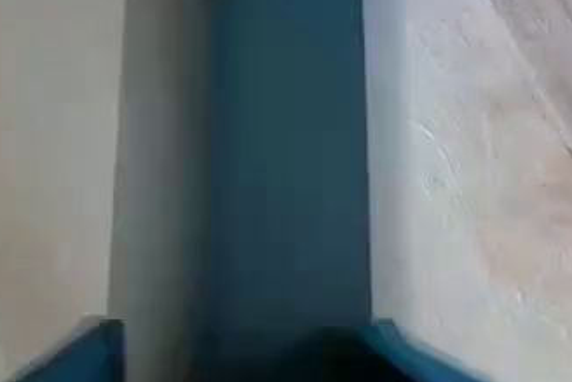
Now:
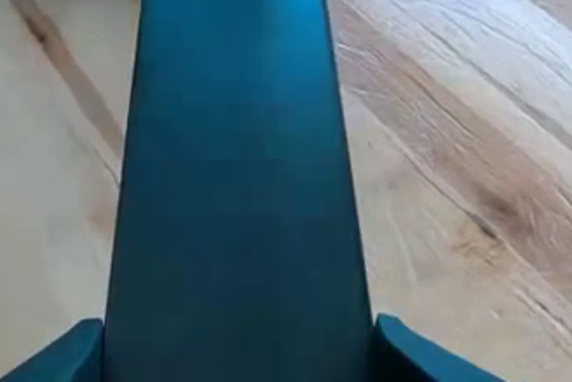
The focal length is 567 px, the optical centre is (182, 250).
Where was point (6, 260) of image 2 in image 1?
[59, 101]
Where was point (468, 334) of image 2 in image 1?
[538, 280]
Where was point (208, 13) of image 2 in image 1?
out of view
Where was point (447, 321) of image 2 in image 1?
[520, 263]
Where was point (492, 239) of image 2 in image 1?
out of view
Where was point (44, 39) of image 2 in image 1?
out of view
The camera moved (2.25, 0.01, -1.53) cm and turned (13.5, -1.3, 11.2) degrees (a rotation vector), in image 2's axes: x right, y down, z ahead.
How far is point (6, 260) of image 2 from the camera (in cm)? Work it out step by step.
In image 1: (59, 101)
Lens distortion: small
Without the rotation = (59, 101) rotated by (-13.5, 1.3, -11.2) degrees = (63, 262)
Parallax in x = 63 − 6 = 57 px
Pixels from centre = 63 − 182 = -119 px
Depth = (focal length × move right − pixels from centre × move ahead) ÷ parallax = (567 × 2.25 − (-119) × (-1.53)) ÷ 57 = (1275.75 − 182.07) ÷ 57 = 1093.68 ÷ 57 = 19.2 cm
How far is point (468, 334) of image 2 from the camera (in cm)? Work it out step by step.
In image 1: (538, 280)
Lens distortion: small
Without the rotation = (538, 280) rotated by (-13.5, 1.3, -11.2) degrees = (578, 343)
Parallax in x = 578 − 468 = 110 px
Pixels from centre = 578 − 182 = 396 px
Depth = (focal length × move right − pixels from centre × move ahead) ÷ parallax = (567 × 2.25 − 396 × (-1.53)) ÷ 110 = (1275.75 − (-605.88)) ÷ 110 = 1881.63 ÷ 110 = 17.1 cm
